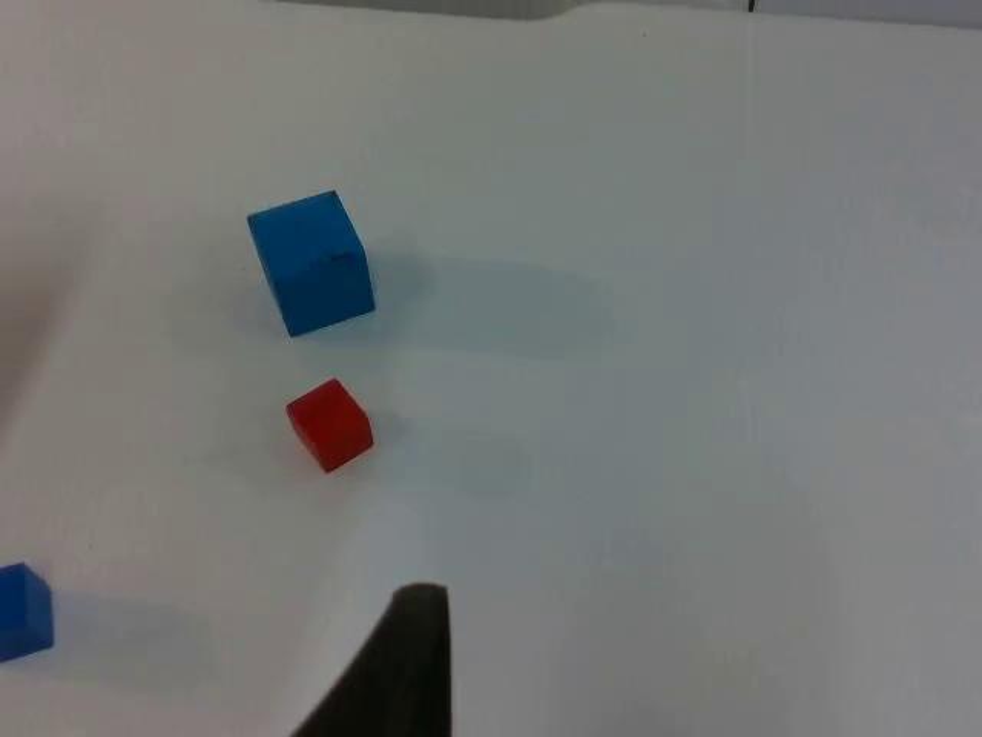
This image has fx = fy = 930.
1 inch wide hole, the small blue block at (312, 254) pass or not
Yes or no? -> no
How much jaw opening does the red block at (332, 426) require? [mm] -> 30 millimeters
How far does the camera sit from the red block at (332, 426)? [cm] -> 44.1 centimeters
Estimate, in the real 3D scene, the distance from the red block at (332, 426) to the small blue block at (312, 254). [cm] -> 9.0 centimeters
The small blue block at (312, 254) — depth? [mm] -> 468 millimeters
